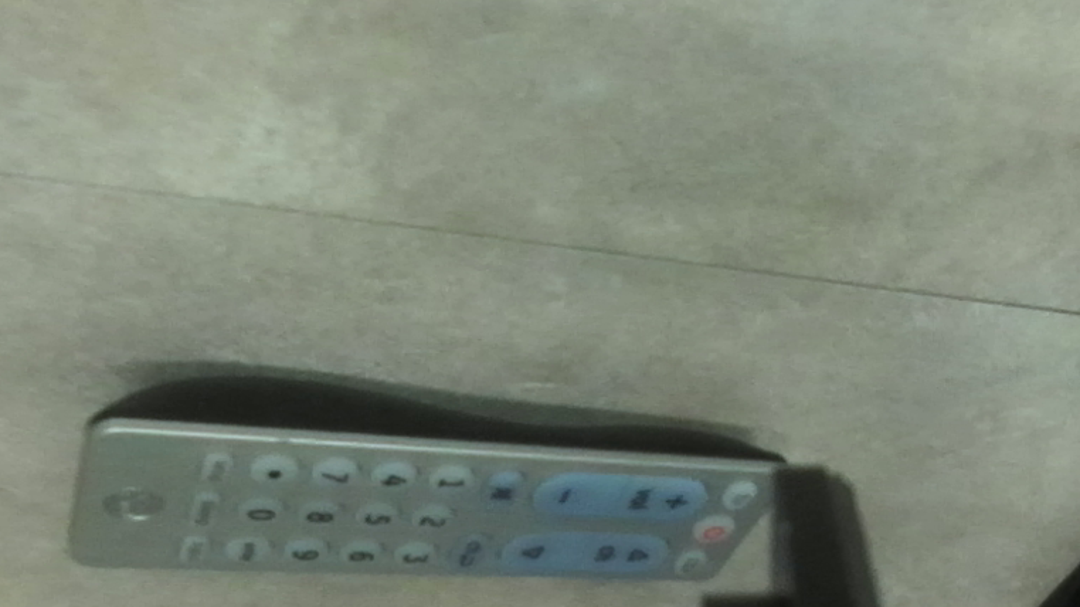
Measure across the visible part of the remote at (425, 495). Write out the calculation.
Physical size ≈ 3.9 cm
Endpoints: (423, 576), (428, 400)
Size in pixels = √((428 - 423)² + (576 - 400)²) = 176 px
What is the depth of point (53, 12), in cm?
24.1
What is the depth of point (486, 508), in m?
0.332
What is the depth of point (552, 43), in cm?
26.1
